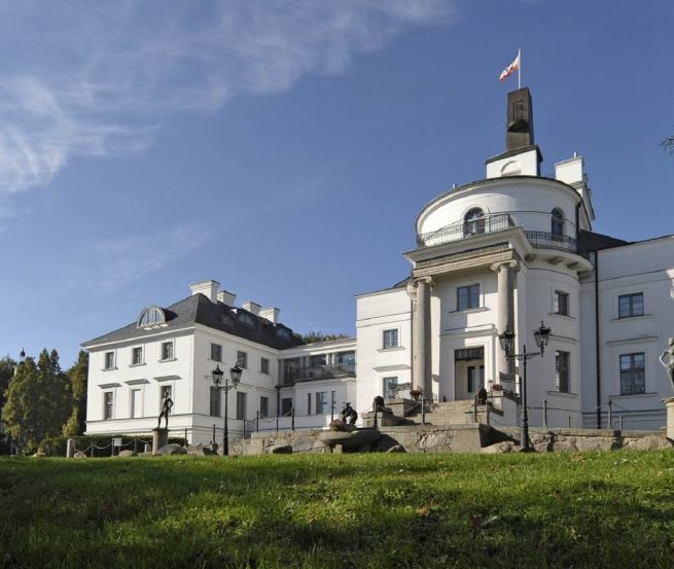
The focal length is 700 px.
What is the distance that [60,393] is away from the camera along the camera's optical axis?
57750mm

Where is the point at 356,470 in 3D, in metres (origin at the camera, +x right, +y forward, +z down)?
(0.31, 11.03, 2.92)

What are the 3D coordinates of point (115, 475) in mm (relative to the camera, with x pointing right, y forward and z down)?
(-3668, 11656, 3173)

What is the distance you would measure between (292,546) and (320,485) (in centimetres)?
319

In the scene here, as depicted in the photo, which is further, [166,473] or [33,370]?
[33,370]

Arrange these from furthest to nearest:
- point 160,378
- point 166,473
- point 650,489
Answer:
point 160,378 > point 166,473 > point 650,489

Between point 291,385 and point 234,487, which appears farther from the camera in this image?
point 291,385

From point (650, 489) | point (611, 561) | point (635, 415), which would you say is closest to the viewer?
point (611, 561)

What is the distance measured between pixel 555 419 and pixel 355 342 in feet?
62.7

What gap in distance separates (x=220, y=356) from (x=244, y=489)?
126 feet

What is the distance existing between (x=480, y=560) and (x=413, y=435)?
50.9 ft

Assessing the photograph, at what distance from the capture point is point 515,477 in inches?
369

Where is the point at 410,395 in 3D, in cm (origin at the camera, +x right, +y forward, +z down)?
(348, 3347, 529)

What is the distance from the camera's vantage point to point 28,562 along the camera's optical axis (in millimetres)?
6105

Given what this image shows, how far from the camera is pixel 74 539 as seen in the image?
21.8 ft

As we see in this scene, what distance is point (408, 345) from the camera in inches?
1511

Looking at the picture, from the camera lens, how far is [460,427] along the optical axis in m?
19.9

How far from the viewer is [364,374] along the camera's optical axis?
39656 millimetres

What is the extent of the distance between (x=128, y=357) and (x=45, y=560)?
43789 mm

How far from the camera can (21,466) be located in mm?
14898

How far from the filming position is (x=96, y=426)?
158 feet

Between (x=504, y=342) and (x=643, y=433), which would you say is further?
(x=504, y=342)

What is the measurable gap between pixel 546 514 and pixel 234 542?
3.01m
